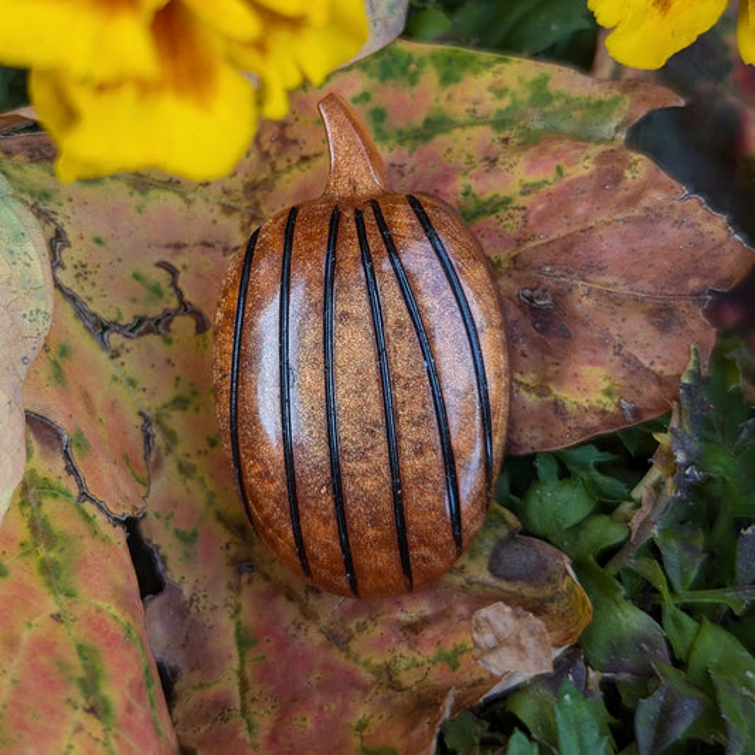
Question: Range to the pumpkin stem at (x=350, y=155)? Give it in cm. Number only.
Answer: 15.5

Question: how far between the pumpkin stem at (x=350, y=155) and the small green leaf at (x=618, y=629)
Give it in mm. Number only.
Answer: 55

